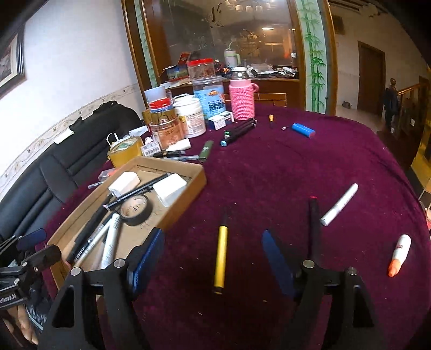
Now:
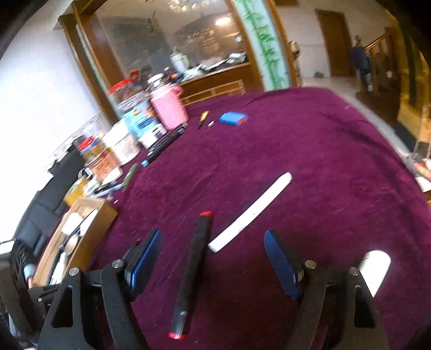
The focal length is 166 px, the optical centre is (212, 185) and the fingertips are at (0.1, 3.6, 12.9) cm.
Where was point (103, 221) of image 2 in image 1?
[196, 187]
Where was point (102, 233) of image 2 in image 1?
[190, 201]
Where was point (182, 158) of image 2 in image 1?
[268, 150]
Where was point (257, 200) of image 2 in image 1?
[342, 196]
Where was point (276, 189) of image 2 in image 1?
[351, 192]
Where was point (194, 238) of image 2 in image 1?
[314, 212]
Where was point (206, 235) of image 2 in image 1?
[317, 213]
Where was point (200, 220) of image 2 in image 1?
[312, 201]
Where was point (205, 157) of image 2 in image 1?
[291, 155]
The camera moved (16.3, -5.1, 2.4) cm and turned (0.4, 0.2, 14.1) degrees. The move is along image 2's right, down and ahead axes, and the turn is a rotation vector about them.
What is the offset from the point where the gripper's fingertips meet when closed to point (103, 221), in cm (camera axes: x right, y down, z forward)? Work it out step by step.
Match in image 1: (196, 187)
Lens distortion: too large to triangulate
Depth: about 23.8 cm
Right of the camera: about -18.9 cm
Down from the camera: about 6.2 cm
From the fingertips = (right, down, depth) - fingertips = (-18.9, 6.2, 23.8) - (0.1, 3.6, 12.9) = (-19.0, 2.6, 10.9) cm
Between the fingers? no
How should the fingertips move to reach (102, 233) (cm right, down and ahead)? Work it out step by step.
Match in image 1: (190, 201)
Lens distortion: too large to triangulate
Depth: about 23.5 cm
Right of the camera: about -19.3 cm
Down from the camera: about 8.5 cm
From the fingertips = (right, down, depth) - fingertips = (-19.3, 8.5, 23.5) - (0.1, 3.6, 12.9) = (-19.4, 4.9, 10.6) cm
Between the fingers? no
